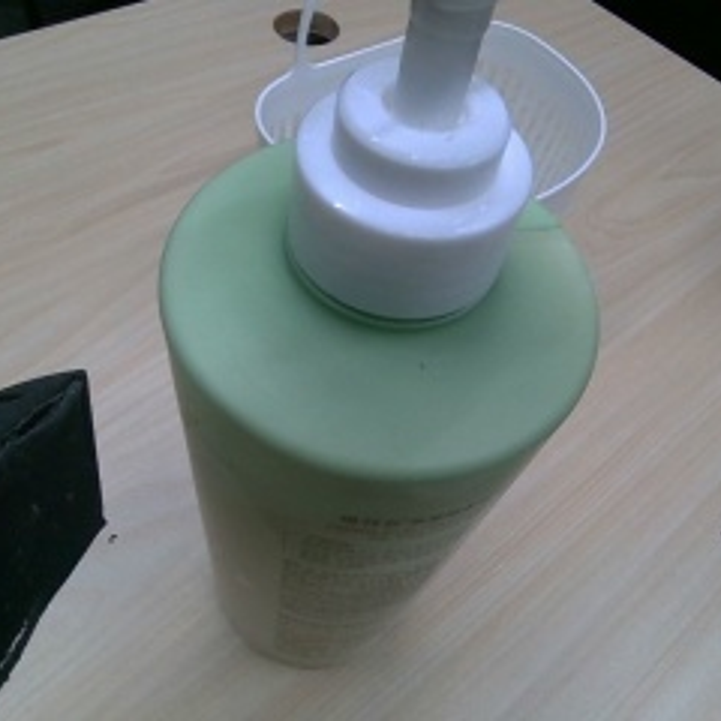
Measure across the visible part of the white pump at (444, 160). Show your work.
True span ≈ 3.3 cm
Opposite edges: (298, 160), (530, 160)
Span in pixels = 530 - 298 = 232 px
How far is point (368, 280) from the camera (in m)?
0.094
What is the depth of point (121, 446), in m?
0.284
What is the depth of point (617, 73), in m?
0.507
